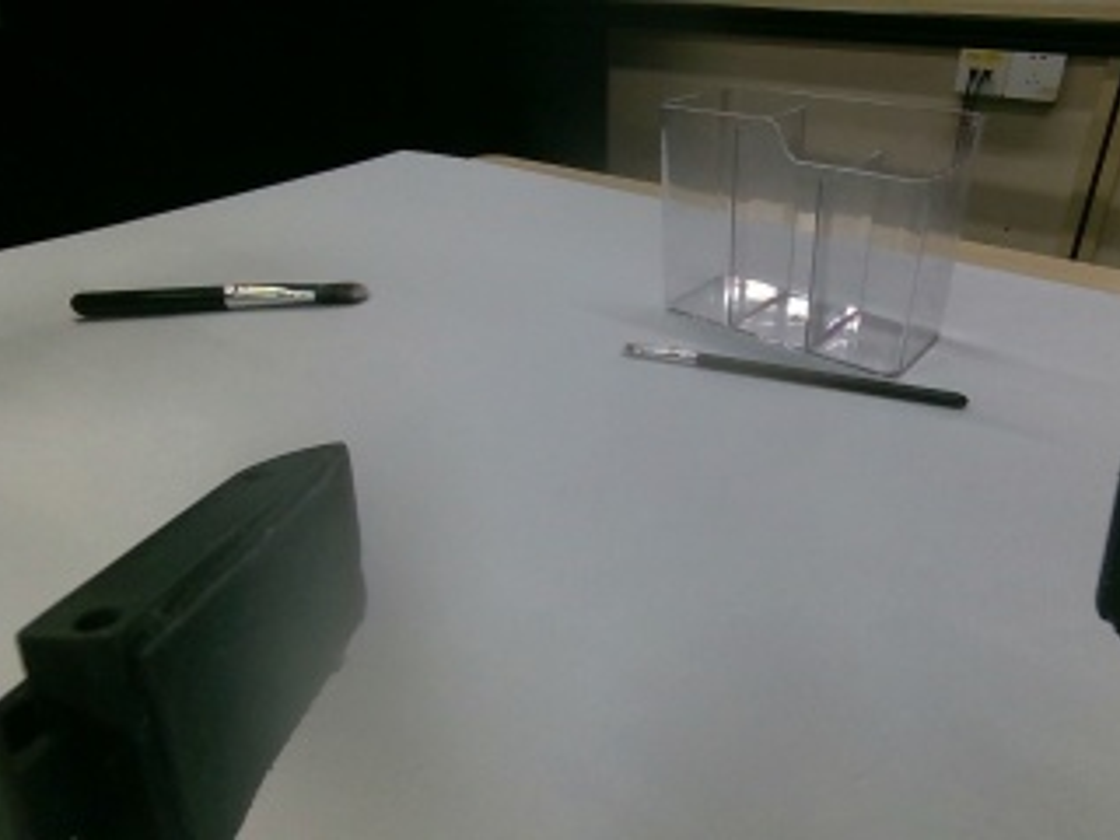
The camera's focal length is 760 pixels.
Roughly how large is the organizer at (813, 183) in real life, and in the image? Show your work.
Real span ~ 12.7 cm
Edge pixels: (668, 212), (953, 246)
Span in pixels = sqrt((953 - 668)**2 + (246 - 212)**2) = 287 px
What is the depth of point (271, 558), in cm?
6.9
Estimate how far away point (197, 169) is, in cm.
105.5
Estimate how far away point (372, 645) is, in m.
0.208
